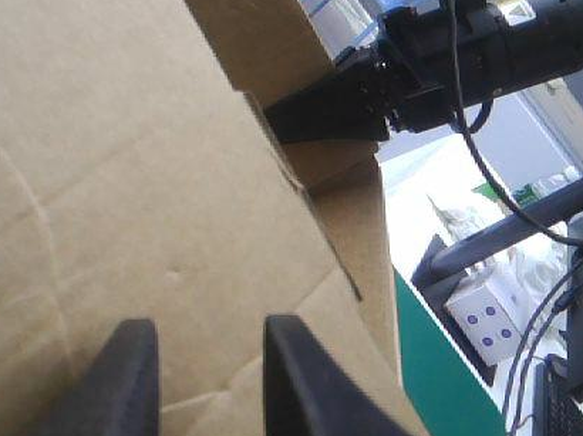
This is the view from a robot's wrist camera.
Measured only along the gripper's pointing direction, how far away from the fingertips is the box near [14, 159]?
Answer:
1.2 centimetres
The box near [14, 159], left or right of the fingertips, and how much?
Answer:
left 3.3 centimetres
